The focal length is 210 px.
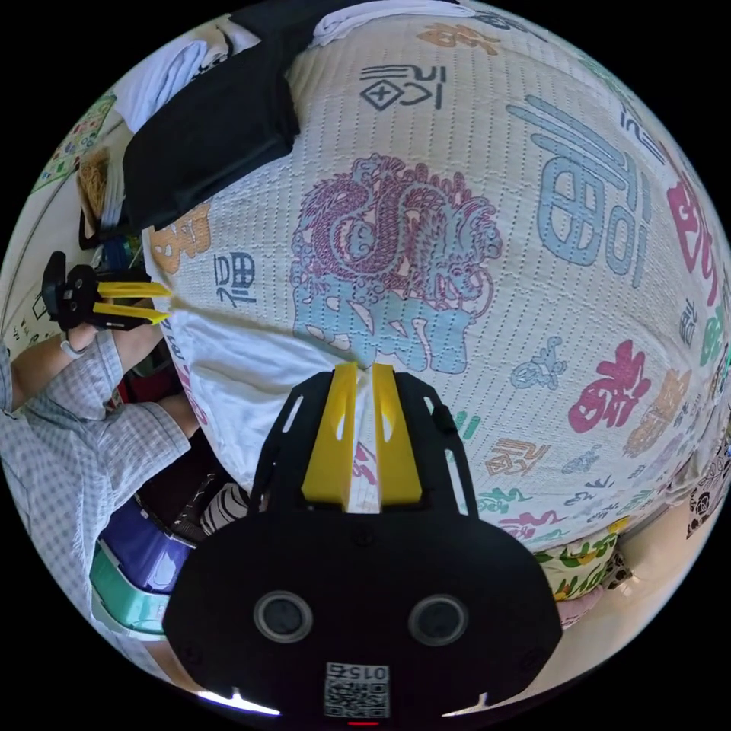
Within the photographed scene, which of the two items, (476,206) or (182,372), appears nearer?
(476,206)

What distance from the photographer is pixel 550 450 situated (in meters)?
0.20

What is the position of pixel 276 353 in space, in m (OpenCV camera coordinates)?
(-0.104, -0.019, 0.236)

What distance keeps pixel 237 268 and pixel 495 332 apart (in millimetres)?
264

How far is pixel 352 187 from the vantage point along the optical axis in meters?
0.13

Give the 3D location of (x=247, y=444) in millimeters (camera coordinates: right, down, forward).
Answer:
(-251, 156, 395)

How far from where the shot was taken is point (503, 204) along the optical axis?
107mm

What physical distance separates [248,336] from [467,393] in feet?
0.84

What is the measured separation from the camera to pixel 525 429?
201 mm

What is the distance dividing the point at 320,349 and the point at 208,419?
401mm

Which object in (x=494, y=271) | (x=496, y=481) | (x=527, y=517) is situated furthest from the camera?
(x=527, y=517)

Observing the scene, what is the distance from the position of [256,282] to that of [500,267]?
226 mm

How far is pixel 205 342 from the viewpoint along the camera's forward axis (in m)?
0.27

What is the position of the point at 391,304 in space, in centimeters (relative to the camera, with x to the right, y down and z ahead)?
(2.1, -5.5, 17.3)

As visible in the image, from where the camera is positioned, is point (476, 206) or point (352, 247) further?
point (352, 247)

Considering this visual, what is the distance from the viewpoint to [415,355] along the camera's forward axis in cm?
19.2

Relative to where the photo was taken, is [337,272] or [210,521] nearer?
[337,272]

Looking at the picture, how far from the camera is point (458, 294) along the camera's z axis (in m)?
0.15

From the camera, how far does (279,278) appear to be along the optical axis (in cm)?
18.5

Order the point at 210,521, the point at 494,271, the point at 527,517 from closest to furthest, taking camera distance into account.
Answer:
the point at 494,271, the point at 527,517, the point at 210,521

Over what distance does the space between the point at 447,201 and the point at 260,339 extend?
23.1 cm

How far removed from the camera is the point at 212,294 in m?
0.22

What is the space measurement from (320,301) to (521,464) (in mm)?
316
